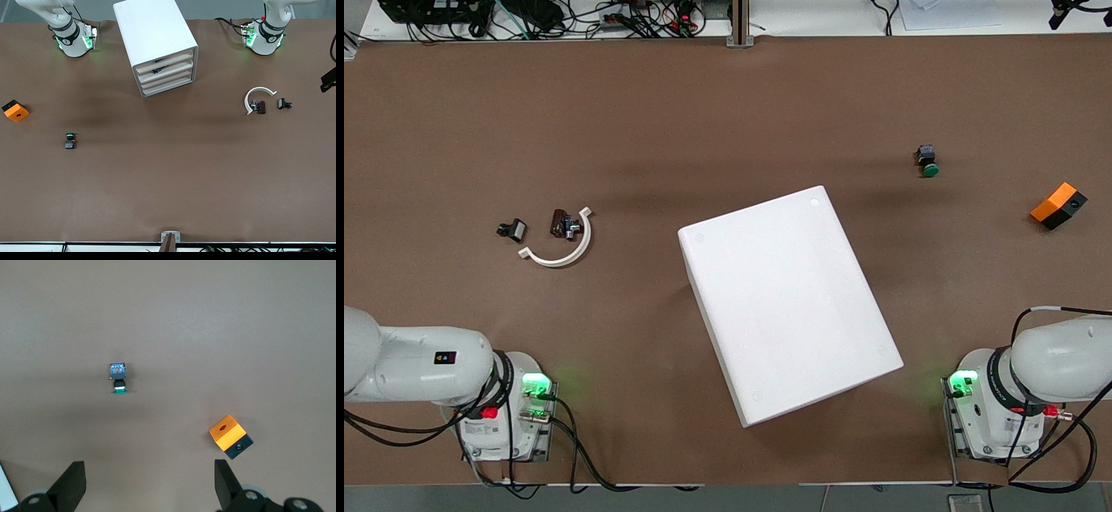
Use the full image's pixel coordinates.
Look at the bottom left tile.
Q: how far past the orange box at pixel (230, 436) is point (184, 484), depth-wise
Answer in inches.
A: about 4.3 inches
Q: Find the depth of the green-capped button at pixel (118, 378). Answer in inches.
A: about 21.9 inches
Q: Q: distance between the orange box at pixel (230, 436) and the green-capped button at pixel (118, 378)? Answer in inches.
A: about 12.3 inches
